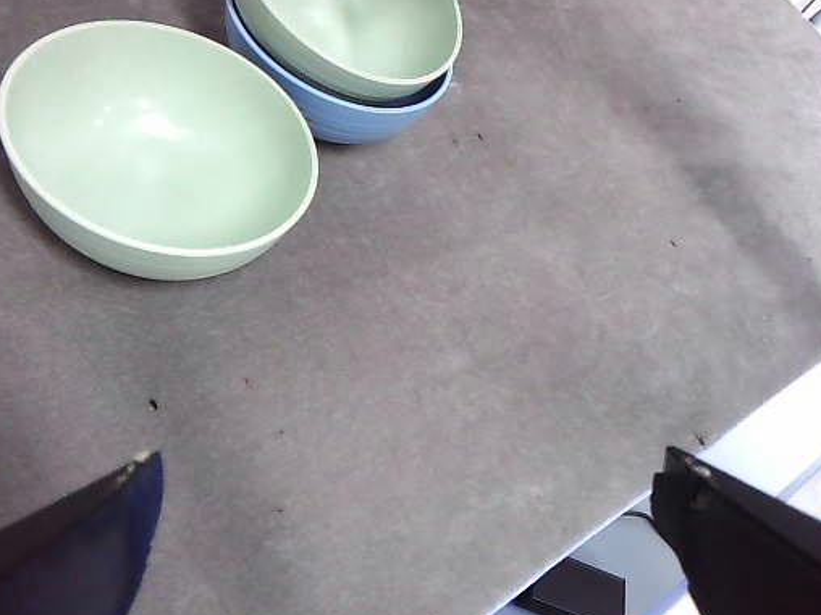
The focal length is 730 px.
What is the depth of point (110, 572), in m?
0.11
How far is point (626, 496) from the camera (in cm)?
40.4
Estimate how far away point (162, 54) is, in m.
0.37
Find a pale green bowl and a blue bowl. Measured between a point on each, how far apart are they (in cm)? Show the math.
Pale green bowl: pixel (159, 152), depth ≈ 38.3 cm
Blue bowl: pixel (338, 120), depth ≈ 40.3 cm
Offset in the image plane ≈ 9.4 cm
Depth offset = 40.3 - 38.3 = 2.0 cm
Total distance = √(offset in the image plane² + depth offset²) = √(9.4² + 2.0²) = 9.6 cm
